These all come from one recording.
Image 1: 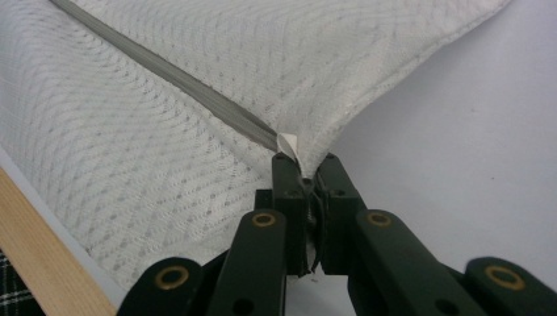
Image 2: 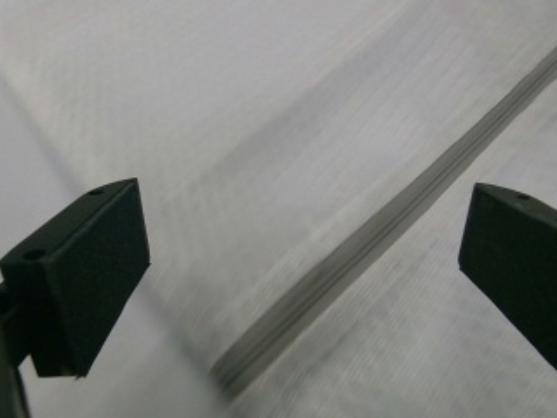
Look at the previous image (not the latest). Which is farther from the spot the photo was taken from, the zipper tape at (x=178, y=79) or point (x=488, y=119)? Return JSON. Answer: {"estimate": "zipper tape at (x=178, y=79)"}
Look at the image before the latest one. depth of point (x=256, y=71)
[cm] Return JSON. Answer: {"estimate_cm": 16.4}
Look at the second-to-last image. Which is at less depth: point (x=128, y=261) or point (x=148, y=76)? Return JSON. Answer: {"estimate": "point (x=128, y=261)"}
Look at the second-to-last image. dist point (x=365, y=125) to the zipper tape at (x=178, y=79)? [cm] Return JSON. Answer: {"estimate_cm": 11.7}
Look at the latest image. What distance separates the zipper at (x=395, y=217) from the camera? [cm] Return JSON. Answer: {"estimate_cm": 15.2}
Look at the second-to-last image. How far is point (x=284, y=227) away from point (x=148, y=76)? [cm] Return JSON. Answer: {"estimate_cm": 16.2}
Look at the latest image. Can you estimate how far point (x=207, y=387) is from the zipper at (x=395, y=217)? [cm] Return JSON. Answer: {"estimate_cm": 9.4}
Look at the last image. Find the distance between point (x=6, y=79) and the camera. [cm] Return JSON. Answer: {"estimate_cm": 18.9}
